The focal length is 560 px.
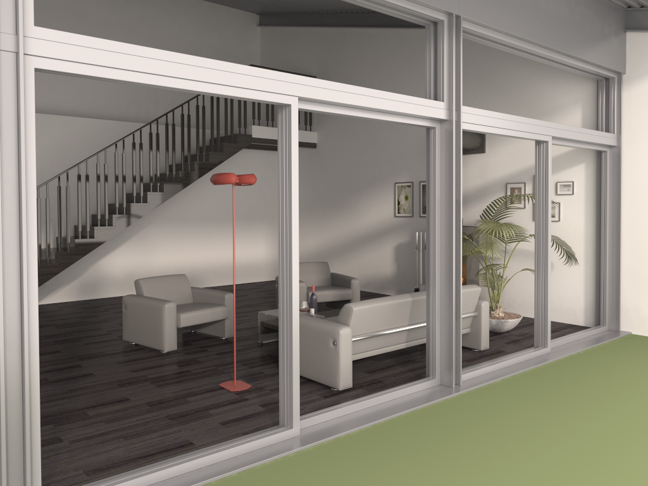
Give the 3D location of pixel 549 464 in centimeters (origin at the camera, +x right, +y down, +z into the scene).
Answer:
(132, 142, 327)

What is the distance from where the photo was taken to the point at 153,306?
586cm

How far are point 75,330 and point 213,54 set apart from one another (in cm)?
693

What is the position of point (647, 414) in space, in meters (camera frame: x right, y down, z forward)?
(2.34, 1.40, 4.05)

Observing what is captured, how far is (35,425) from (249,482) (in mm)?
1146

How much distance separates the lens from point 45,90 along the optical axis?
976 centimetres

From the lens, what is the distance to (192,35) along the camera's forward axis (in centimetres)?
1151

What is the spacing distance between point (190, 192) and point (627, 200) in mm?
7188

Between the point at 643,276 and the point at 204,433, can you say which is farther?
the point at 643,276

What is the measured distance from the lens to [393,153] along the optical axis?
951 centimetres

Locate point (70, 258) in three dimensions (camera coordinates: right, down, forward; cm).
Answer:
(-370, 54, 818)

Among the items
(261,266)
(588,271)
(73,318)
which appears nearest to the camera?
(588,271)

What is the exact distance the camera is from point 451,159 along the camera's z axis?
4579 millimetres

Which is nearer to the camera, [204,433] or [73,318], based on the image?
[204,433]

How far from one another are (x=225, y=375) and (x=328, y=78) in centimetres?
713

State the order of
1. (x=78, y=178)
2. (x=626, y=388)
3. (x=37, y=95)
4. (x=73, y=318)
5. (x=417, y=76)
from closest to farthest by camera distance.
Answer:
(x=626, y=388), (x=73, y=318), (x=78, y=178), (x=417, y=76), (x=37, y=95)

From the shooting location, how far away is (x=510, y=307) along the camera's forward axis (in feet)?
25.8

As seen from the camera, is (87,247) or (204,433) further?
(87,247)

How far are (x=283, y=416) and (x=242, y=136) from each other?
23.0 ft

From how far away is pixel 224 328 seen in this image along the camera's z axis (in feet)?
20.9

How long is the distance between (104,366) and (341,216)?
5929 millimetres

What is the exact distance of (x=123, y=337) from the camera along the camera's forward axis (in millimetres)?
6260

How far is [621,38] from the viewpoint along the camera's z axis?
21.4ft
